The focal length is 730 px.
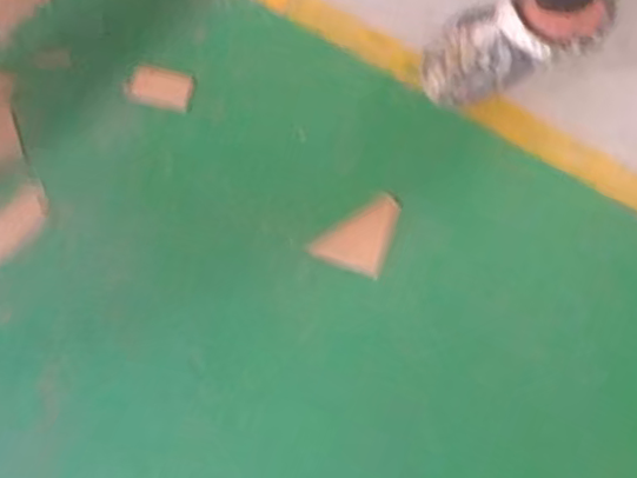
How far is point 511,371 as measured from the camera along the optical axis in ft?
2.94

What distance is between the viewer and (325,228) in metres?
0.96

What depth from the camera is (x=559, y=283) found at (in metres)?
0.92

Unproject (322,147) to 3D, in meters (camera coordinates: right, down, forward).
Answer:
(0.005, -0.123, 0.980)

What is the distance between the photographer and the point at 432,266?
3.108 feet

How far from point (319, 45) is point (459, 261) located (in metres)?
0.35

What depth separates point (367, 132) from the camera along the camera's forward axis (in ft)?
3.22

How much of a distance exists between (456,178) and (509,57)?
0.17m

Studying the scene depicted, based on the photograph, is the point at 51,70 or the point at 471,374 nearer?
the point at 471,374

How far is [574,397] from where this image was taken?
87.2 centimetres

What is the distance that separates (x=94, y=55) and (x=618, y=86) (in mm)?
725

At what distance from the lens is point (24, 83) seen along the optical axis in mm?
998

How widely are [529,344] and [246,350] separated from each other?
357mm

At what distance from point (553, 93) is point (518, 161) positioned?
0.376 ft

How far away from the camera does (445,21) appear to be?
99.6 centimetres

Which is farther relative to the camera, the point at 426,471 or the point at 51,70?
the point at 51,70

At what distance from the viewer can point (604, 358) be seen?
876 millimetres

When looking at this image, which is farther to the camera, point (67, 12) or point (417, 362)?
point (67, 12)

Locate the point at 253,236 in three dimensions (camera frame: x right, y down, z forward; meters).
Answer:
(-0.084, -0.004, 0.958)

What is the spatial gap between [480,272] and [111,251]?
0.48m

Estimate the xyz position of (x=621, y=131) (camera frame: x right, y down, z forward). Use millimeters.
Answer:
(408, -146, 960)
